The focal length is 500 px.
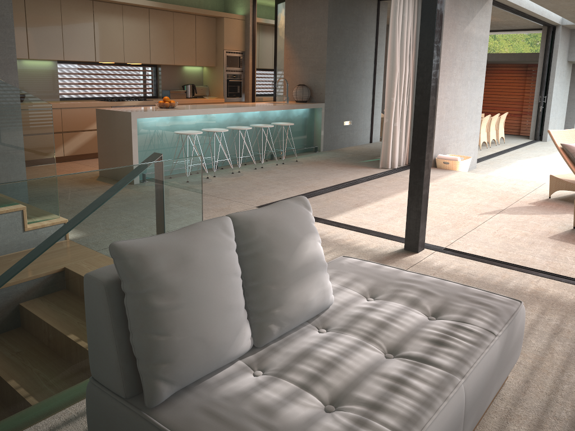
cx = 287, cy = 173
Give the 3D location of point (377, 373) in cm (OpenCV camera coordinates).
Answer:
(30, 67, 166)

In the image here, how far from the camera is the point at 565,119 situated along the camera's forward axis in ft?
52.7

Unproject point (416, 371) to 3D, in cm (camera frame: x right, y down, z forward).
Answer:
(43, 67, 167)

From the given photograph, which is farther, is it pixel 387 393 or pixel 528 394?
pixel 528 394

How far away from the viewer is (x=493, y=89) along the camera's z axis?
19434 mm

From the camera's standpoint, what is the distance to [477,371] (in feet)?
5.73

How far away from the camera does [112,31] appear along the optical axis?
814 cm

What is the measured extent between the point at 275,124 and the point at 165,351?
6559mm

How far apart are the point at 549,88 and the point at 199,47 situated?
33.7 ft

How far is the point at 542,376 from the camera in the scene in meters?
2.35

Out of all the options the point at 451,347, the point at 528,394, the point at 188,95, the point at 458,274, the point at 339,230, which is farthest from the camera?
the point at 188,95

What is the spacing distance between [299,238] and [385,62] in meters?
13.8

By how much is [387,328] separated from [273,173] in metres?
5.26

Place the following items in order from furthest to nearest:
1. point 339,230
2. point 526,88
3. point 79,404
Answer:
point 526,88
point 339,230
point 79,404

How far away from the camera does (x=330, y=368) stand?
5.49 feet

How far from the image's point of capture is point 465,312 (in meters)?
2.11

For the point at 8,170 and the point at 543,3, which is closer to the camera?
the point at 8,170

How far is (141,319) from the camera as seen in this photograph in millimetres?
1447

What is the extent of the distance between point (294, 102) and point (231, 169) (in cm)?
232

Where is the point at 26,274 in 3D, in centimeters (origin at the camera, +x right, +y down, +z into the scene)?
(-97, 38, 185)

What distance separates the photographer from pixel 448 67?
8.00 meters

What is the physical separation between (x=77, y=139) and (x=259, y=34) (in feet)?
15.8

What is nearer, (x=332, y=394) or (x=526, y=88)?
(x=332, y=394)
